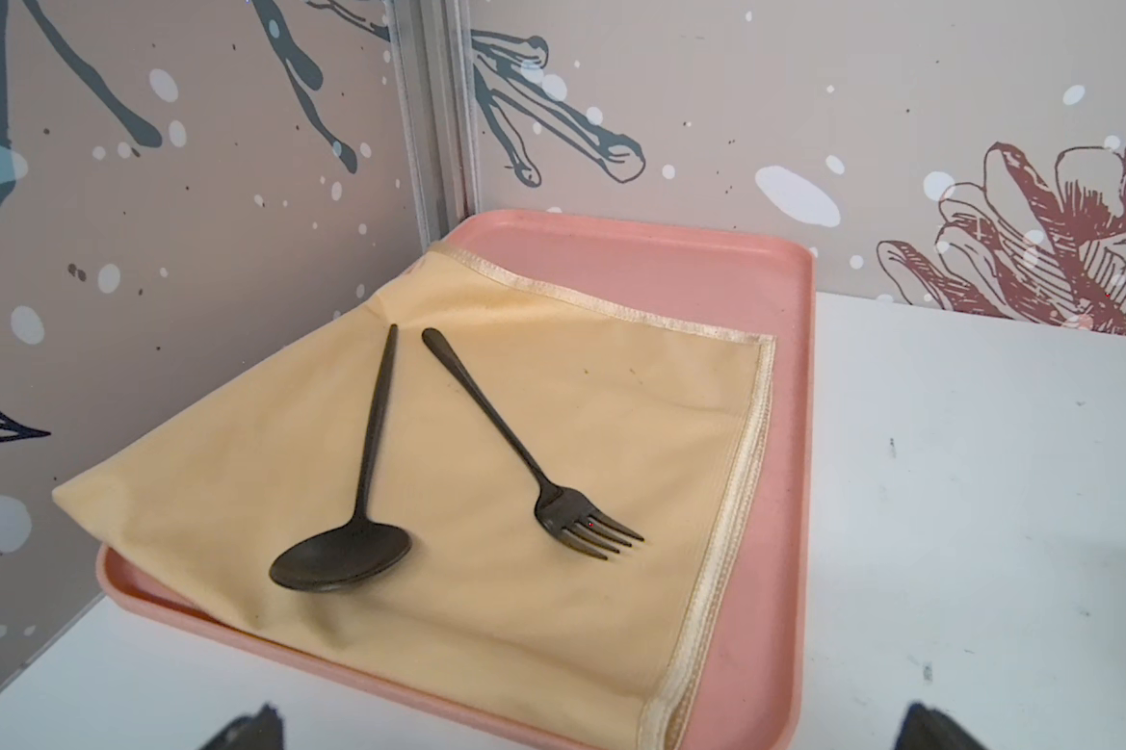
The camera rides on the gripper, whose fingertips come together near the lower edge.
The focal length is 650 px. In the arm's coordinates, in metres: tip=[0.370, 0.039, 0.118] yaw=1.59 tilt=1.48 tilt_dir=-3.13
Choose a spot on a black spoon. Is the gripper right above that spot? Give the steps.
Black spoon: pixel (353, 551)
Where the gripper would land: below the picture
Error right in the picture ≈ -0.090 m
Error up in the picture ≈ 0.124 m
Picture right, in the arm's axes = (cos(yaw), sin(yaw)) = (cos(1.59), sin(1.59)) = (-0.019, 1.000)
Picture up, in the arm's axes = (-sin(yaw), cos(yaw)) = (-1.000, -0.019)
Move = error right × picture right + error up × picture up = -0.090 × (-0.019, 1.000) + 0.124 × (-1.000, -0.019) = (-0.122, -0.092) m
Goal = tip + move = (0.370, 0.039) + (-0.122, -0.092) = (0.248, -0.053) m
Distance to move = √((-0.122)² + (-0.092)²) = 0.153 m
Lined up (within 0.02 m)? 0.153 ≥ 0.02, so no
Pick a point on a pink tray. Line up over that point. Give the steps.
Pink tray: pixel (720, 278)
Where the gripper would land: below the picture
Error right in the picture ≈ 0.093 m
Error up in the picture ≈ 0.363 m
Picture right, in the arm's axes = (cos(yaw), sin(yaw)) = (cos(1.59), sin(1.59)) = (-0.019, 1.000)
Picture up, in the arm's axes = (-sin(yaw), cos(yaw)) = (-1.000, -0.019)
Move = error right × picture right + error up × picture up = 0.093 × (-0.019, 1.000) + 0.363 × (-1.000, -0.019) = (-0.365, 0.086) m
Goal = tip + move = (0.370, 0.039) + (-0.365, 0.086) = (0.005, 0.125) m
Distance to move = √((-0.365)² + 0.086²) = 0.375 m
Lined up to begin with (within 0.02 m)? 0.375 ≥ 0.02, so no
